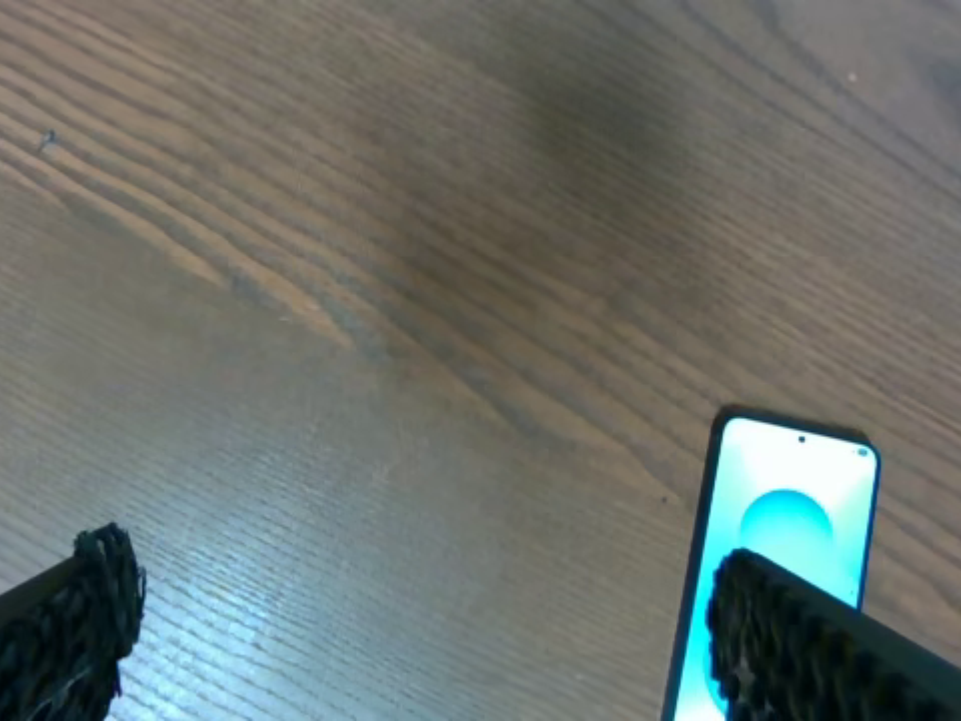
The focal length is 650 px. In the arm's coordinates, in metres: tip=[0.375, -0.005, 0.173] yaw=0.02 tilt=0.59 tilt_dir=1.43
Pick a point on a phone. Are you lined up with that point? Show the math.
Phone: pixel (791, 469)
Where the gripper would land: (375, 495)
Error right in the picture ≈ 0.182 m
Error up in the picture ≈ 0.012 m
Picture right, in the arm's axes = (cos(yaw), sin(yaw)) = (cos(0.02), sin(0.02)) = (1.000, 0.020)
Picture up, in the arm's axes = (-sin(yaw), cos(yaw)) = (-0.020, 1.000)
Move = error right * picture right + error up * picture up = 0.182 * (1.000, 0.020) + 0.012 * (-0.020, 1.000) = (0.182, 0.016) m
Goal = tip + move = (0.375, -0.005) + (0.182, 0.016) = (0.557, 0.011) m
Distance to move = sqrt(0.182^2 + 0.016^2) = 0.183 m
Lined up (within 0.02 m)? 0.183 >= 0.02, so no
